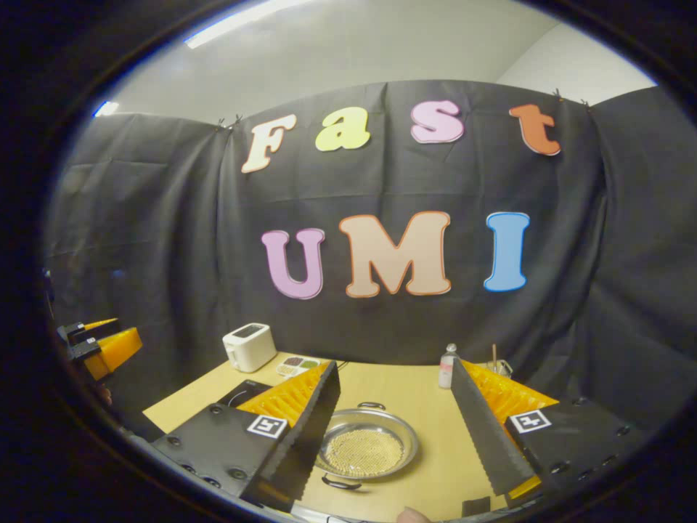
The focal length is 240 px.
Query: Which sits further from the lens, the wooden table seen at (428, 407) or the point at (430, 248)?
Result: the point at (430, 248)
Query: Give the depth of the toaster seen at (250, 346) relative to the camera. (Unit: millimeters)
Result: 805 millimeters
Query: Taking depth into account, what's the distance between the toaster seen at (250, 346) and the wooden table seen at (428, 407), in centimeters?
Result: 68.6 centimeters
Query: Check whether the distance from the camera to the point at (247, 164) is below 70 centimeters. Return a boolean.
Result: false
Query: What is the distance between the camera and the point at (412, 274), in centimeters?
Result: 78.3 centimeters
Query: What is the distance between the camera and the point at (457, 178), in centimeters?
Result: 70.3 centimeters
